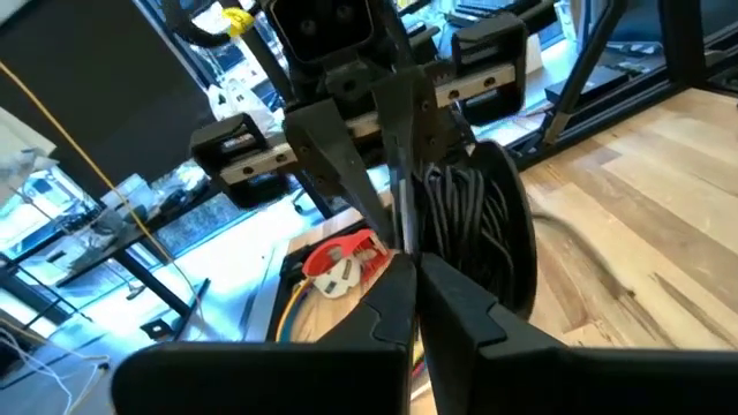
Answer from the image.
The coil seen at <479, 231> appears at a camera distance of 4.9 inches.
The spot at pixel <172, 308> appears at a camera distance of 108.8 inches.
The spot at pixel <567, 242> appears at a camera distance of 17.6 inches.
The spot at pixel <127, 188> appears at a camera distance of 93.6 inches.
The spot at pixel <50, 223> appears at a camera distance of 125.2 inches.
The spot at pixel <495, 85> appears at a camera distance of 8.2 inches.
